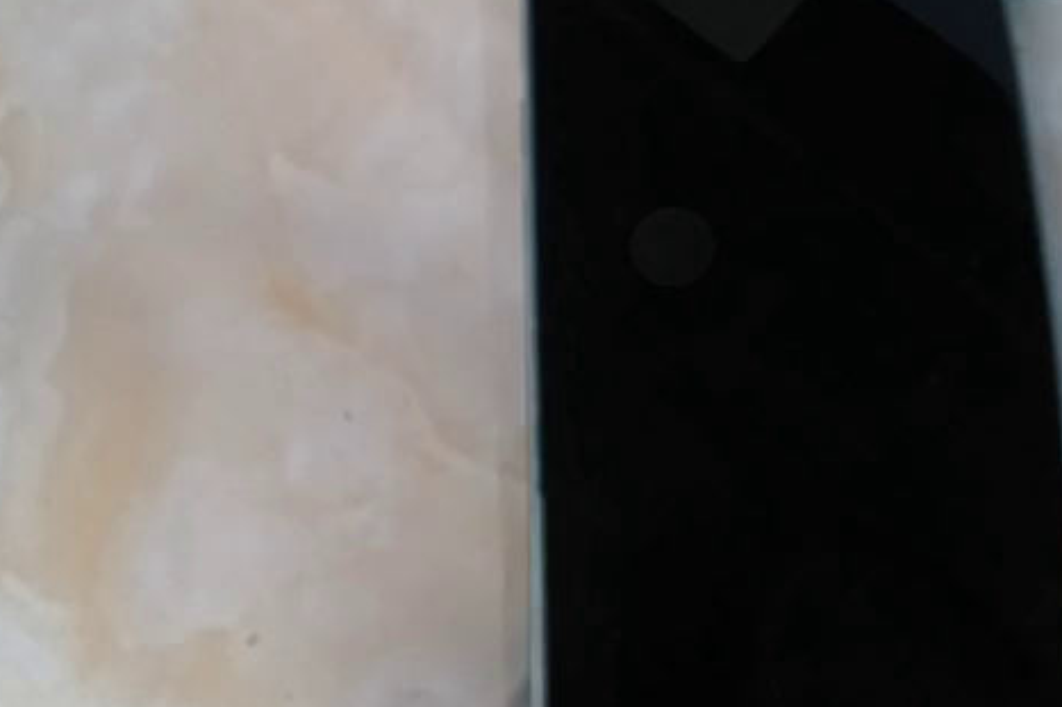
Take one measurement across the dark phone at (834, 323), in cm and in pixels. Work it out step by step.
Actual size ≈ 6.9 cm
Edge pixels: (534, 327), (1050, 321)
Apparent size = √((1050 − 534)² + (327 − 321)²) = 516 px
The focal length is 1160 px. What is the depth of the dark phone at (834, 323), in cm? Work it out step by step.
Distance = focal length × actual size ÷ apparent size = 1160 × 6.9 ÷ 516 = 15.5 cm
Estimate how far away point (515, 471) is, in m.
0.162
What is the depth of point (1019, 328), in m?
0.141
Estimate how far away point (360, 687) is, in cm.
15.6
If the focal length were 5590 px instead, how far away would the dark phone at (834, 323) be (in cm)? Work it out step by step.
Distance = focal length × actual size ÷ apparent size = 5590 × 6.9 ÷ 516 = 74.8 cm
